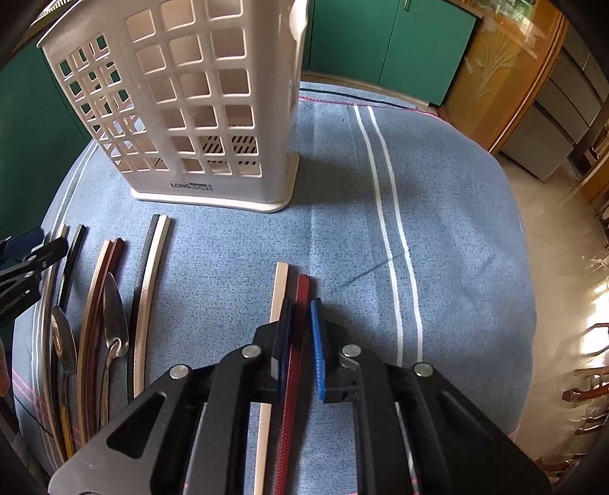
Query: distance camera the spoon located at (114, 324)
Result: 10.4 cm
Query: please estimate depth for the basket located at (198, 114)
Result: 9.1 cm
Query: What's the distance to the towel located at (438, 229) from the camera position?
Result: 15.6 cm
Query: The surface at (346, 321) is how far from the camera?
Result: 13.0 cm
Query: In terms of distance to the camera, which is greater: the surface at (444, 137) or the surface at (416, 283)?
Result: the surface at (444, 137)
